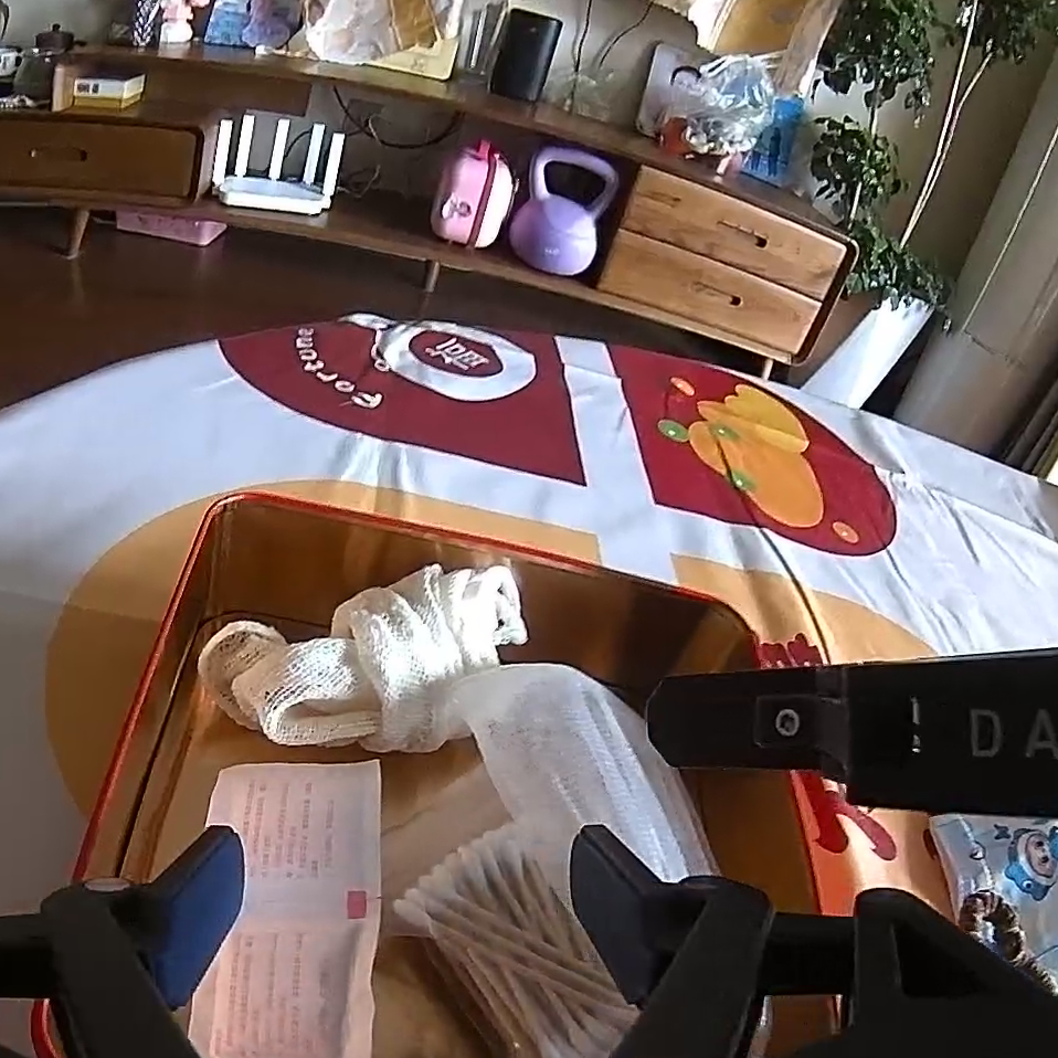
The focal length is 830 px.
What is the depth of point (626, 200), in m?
1.44
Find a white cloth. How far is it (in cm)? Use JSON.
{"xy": [370, 684], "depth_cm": 23.8}
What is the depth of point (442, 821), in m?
0.23
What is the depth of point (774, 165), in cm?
156.5
